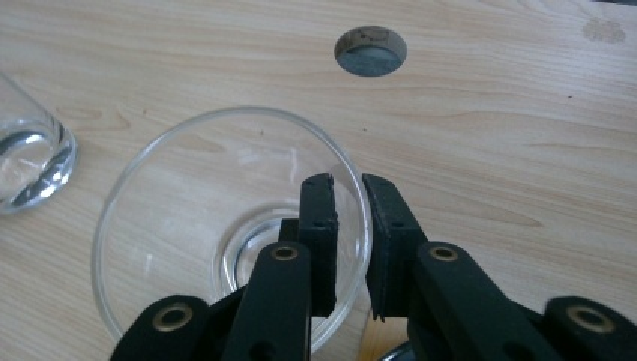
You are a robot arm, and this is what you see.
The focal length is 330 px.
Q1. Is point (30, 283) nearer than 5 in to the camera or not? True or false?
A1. false

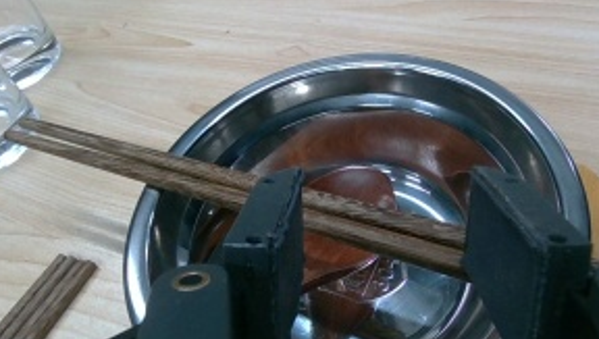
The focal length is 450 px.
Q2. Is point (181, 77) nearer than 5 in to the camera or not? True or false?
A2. false

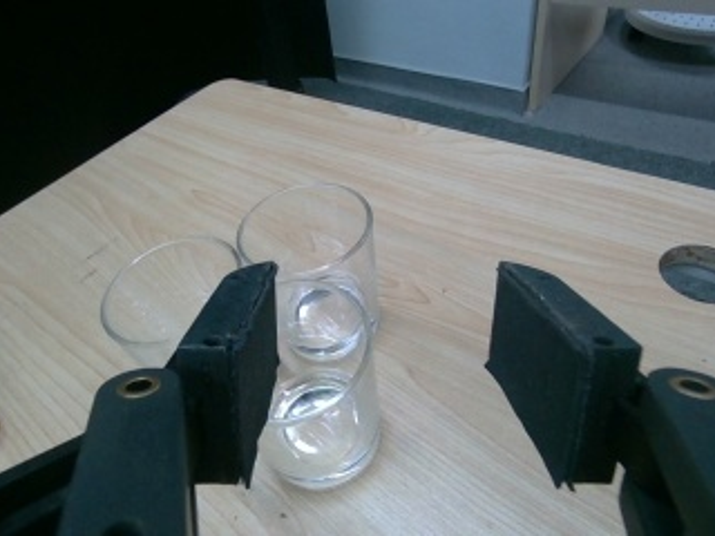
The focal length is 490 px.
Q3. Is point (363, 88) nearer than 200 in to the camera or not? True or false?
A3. true

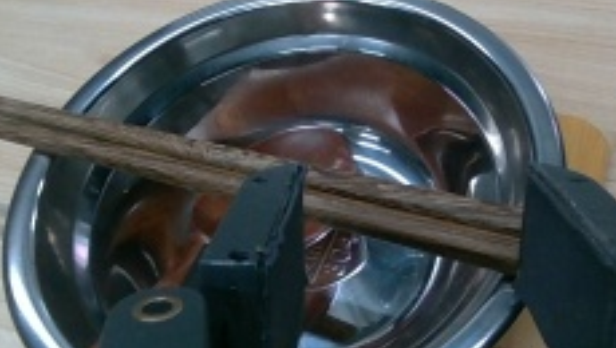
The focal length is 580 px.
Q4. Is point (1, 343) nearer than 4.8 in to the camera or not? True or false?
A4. false

